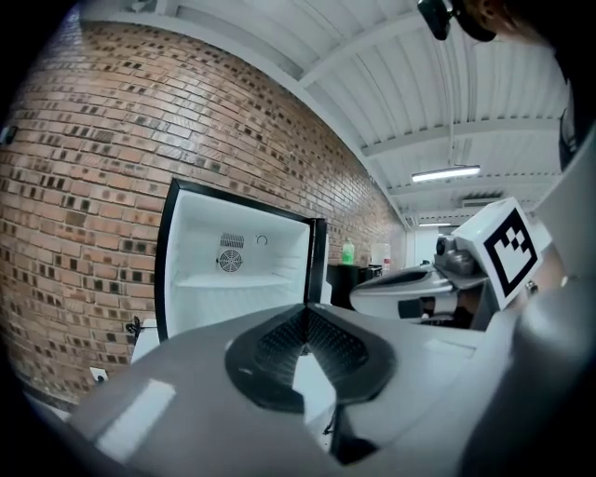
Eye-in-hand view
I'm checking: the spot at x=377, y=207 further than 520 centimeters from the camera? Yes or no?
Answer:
No.
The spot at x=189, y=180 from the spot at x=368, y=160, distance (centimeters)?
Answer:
240.7
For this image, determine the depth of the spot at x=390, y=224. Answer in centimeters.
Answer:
292.0
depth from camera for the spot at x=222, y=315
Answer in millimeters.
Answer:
443
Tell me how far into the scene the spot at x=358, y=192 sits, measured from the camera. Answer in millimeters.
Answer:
1661
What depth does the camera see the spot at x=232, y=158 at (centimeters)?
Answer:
64.5
